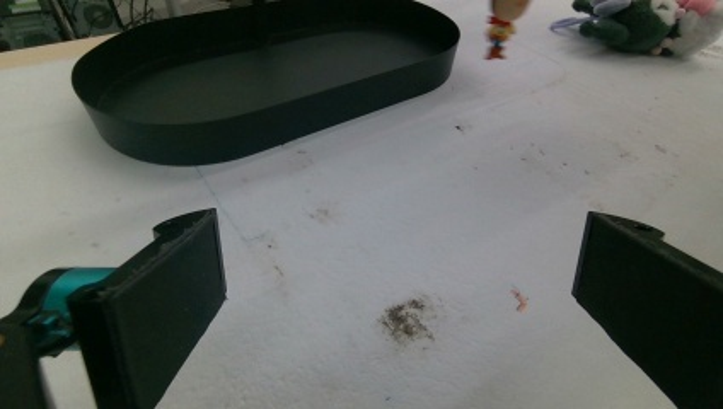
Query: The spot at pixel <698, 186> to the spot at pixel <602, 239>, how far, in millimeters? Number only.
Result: 245
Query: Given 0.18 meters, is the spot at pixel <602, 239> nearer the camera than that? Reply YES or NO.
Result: YES.
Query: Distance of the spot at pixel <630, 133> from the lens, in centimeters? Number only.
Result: 28.7
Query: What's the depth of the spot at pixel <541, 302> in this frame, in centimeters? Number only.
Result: 17.7
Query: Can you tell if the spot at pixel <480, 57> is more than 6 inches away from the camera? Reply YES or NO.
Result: YES.
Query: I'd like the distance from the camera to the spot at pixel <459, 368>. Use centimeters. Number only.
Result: 15.2
